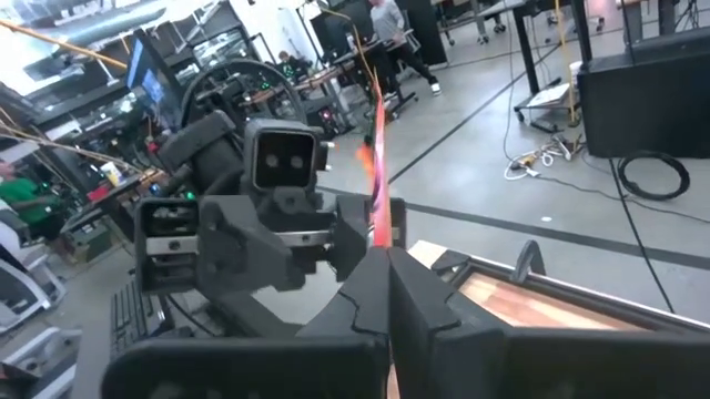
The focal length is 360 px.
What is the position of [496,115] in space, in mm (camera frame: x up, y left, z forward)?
(860, -1437, 3575)

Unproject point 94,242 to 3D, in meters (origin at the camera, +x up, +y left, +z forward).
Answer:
(-0.417, 2.667, 3.690)

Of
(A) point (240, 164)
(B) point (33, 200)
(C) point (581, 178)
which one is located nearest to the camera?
(A) point (240, 164)

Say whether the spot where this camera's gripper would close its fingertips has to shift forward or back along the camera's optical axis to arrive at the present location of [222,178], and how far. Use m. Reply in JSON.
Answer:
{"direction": "forward", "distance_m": 0.185}

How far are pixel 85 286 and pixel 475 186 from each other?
3442 mm

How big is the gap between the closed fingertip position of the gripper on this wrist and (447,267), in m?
0.66

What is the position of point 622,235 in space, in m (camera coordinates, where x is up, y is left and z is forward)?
(-0.163, -1.307, 1.720)

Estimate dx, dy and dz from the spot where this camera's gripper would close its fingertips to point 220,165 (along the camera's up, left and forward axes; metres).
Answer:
(0.049, 0.120, 0.188)

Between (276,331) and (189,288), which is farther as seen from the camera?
(276,331)

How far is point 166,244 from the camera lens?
210 millimetres

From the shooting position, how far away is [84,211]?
3437 millimetres

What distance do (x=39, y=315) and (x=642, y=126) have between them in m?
4.53

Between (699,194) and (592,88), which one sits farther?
(592,88)

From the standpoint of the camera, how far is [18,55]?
4399mm

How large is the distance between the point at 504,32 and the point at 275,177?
668.9 centimetres

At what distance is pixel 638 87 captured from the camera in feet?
6.27

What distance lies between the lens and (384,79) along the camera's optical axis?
5.06 metres

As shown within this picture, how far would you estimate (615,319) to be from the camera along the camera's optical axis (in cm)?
52.4

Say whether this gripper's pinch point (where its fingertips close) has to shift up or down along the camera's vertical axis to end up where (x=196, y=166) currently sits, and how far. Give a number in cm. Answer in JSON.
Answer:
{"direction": "up", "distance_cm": 4.7}

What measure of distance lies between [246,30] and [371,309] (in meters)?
6.29

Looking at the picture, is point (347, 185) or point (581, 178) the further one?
point (347, 185)

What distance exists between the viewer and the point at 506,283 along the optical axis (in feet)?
2.19

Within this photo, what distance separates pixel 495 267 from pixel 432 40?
551.4 cm

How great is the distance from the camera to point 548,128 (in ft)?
9.41

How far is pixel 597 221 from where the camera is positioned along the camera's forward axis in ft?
6.11

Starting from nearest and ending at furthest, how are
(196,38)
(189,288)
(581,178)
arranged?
(189,288) → (581,178) → (196,38)

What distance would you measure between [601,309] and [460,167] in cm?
255.1
